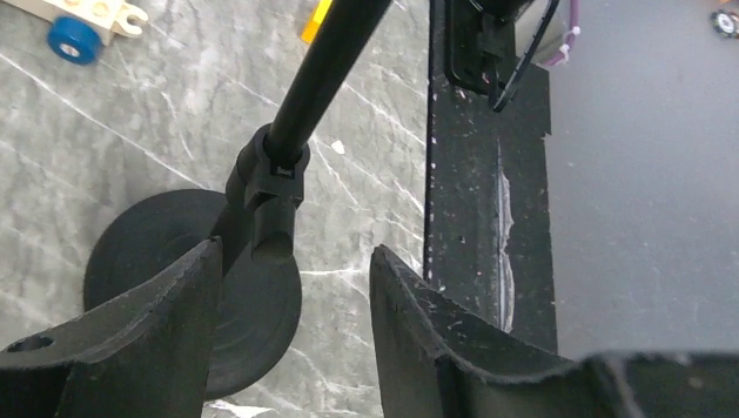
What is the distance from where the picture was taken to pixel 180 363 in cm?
9.7

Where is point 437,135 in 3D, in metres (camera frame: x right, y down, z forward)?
(0.052, -0.057, 0.399)

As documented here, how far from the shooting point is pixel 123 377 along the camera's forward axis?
2.71 inches

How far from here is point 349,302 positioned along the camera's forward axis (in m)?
0.328

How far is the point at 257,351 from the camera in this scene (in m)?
0.275

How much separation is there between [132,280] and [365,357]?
15.0 centimetres

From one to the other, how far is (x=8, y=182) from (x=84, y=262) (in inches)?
2.25

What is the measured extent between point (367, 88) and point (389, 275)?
0.281m

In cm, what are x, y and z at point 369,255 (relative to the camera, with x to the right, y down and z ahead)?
(-0.1, 3.1, 34.4)

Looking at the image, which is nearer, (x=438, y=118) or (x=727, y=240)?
(x=438, y=118)

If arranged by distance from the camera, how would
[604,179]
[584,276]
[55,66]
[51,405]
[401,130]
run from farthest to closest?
[604,179], [584,276], [401,130], [55,66], [51,405]

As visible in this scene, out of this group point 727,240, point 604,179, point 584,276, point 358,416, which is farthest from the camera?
point 727,240

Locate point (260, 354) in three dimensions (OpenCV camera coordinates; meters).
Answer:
(-0.060, 0.079, 0.275)

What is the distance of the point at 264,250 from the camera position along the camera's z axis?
14.8 centimetres

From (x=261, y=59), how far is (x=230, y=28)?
0.029 meters

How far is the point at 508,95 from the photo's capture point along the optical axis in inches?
17.04

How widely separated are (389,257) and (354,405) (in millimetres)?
211

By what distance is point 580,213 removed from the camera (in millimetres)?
454

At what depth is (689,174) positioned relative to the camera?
0.554 meters

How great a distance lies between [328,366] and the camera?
31.1cm

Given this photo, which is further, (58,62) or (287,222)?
(58,62)

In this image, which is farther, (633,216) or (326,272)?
(633,216)

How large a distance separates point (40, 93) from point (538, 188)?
1.208 ft
